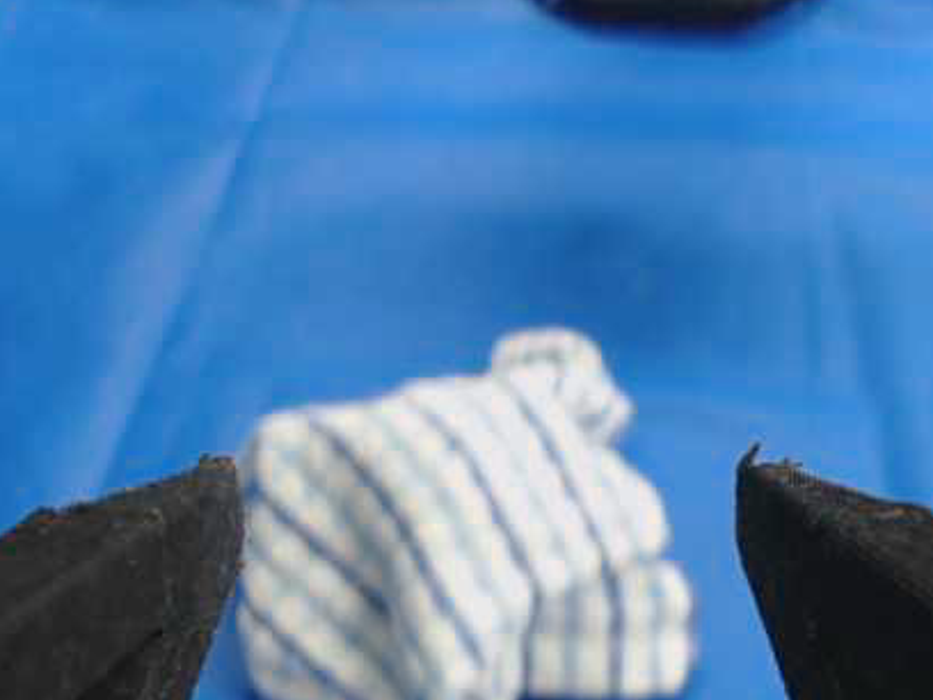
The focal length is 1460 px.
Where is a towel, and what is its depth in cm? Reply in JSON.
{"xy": [453, 547], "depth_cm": 43.0}
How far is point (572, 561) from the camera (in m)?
0.442
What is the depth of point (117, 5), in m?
0.785
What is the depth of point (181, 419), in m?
0.539
